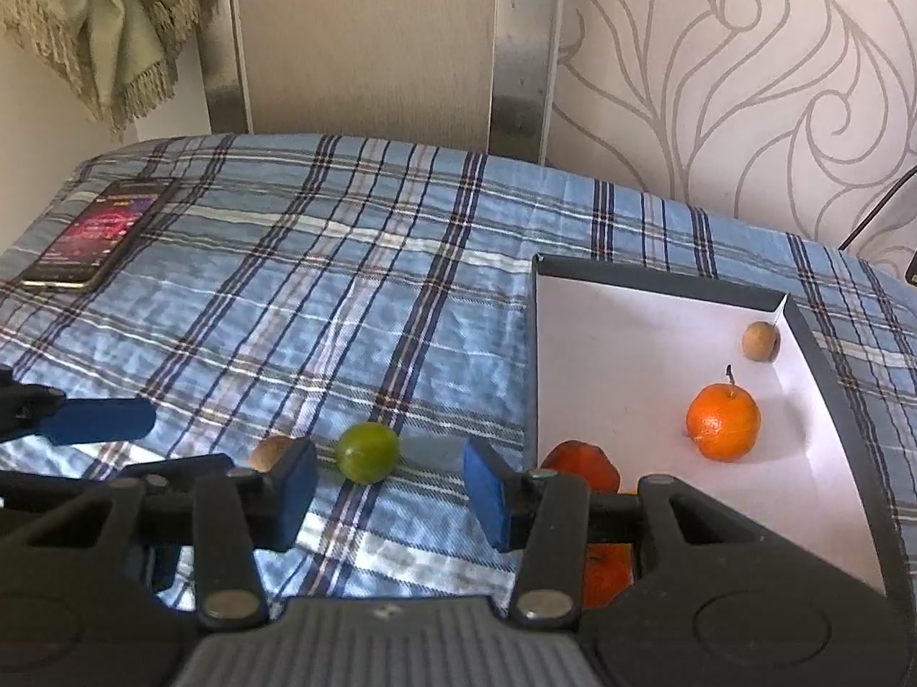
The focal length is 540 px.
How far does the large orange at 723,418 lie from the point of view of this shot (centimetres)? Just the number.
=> 21.0
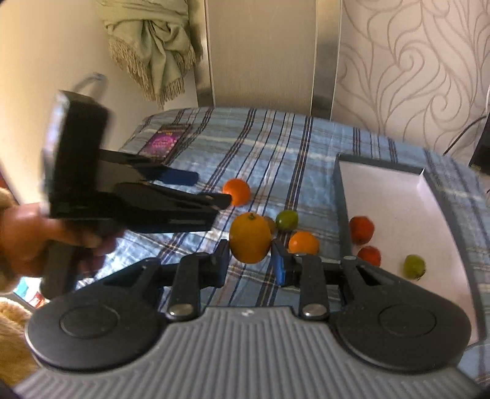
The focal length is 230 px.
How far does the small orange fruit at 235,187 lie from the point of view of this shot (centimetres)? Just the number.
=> 29.9
